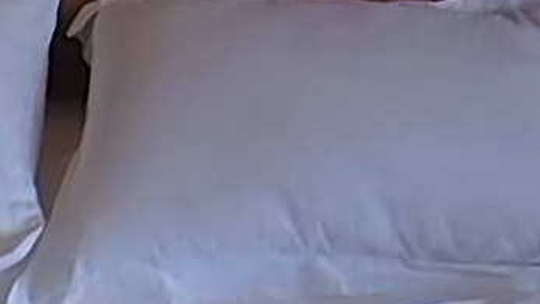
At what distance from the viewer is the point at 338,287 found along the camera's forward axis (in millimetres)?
1062

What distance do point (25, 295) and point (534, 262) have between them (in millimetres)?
526

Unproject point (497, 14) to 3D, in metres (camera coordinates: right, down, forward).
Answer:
(0.281, -0.169, 1.206)

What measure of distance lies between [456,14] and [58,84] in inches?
20.76

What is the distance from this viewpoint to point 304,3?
4.029ft

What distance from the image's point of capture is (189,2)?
1246mm

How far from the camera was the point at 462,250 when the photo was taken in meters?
1.049

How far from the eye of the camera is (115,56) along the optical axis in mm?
1296

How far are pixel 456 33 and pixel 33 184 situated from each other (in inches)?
20.89

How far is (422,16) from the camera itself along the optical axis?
47.48 inches

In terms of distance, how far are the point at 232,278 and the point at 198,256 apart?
0.045 m

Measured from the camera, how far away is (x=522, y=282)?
3.440 feet

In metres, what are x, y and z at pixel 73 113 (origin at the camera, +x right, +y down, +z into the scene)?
(-0.261, -0.052, 1.323)

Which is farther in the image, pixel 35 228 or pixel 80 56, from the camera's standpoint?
pixel 80 56

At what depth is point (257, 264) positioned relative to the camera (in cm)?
104.0

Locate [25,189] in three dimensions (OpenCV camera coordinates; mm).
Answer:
(-256, 39, 1049)

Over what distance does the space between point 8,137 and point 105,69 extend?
0.735 feet

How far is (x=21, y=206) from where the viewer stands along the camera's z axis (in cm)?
104.8

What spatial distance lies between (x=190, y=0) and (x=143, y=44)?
92mm
